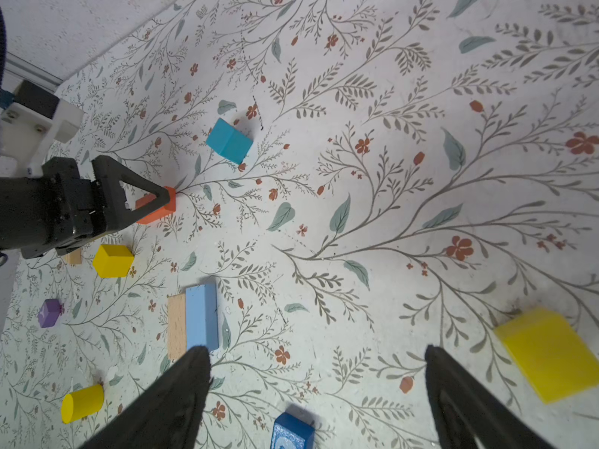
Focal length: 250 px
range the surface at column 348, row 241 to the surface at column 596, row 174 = 15.6 centimetres.
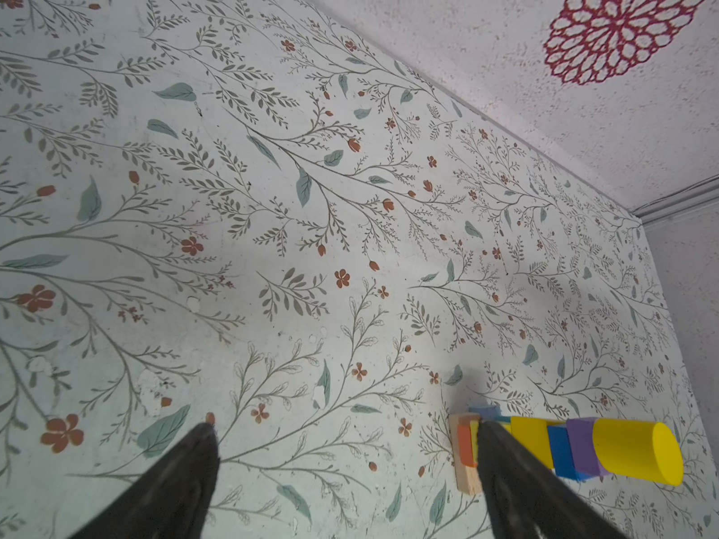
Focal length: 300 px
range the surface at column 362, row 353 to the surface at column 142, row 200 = 20.9 centimetres.
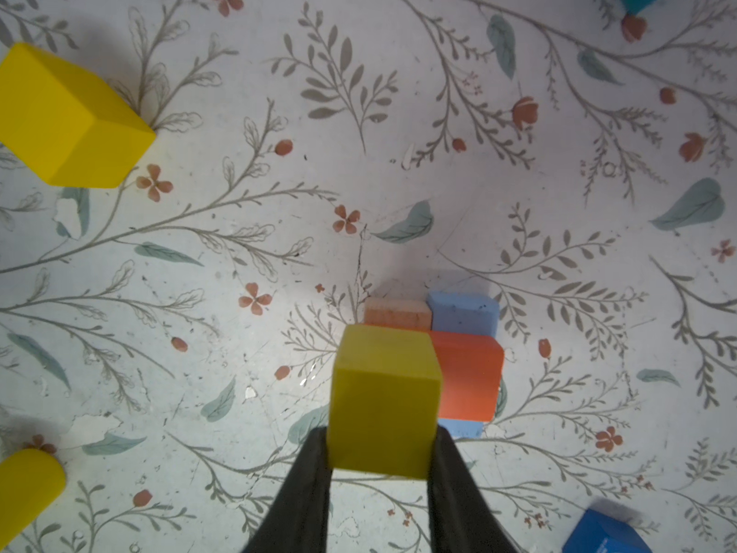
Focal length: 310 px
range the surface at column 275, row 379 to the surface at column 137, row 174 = 10.5 centimetres.
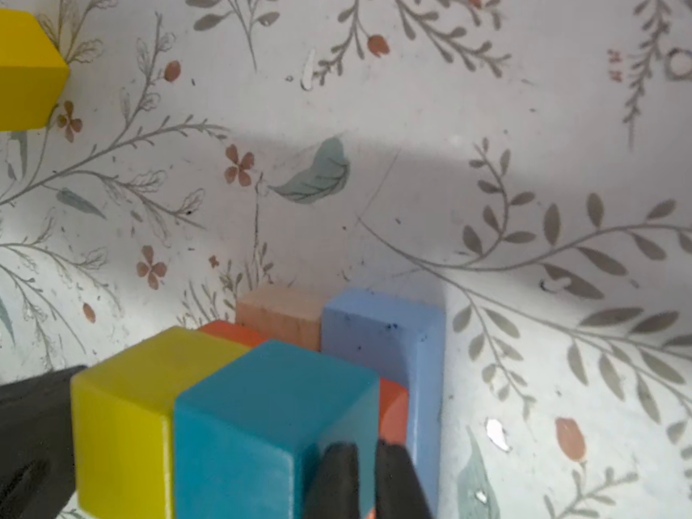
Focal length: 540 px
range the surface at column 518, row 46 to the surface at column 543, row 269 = 4.8 centimetres.
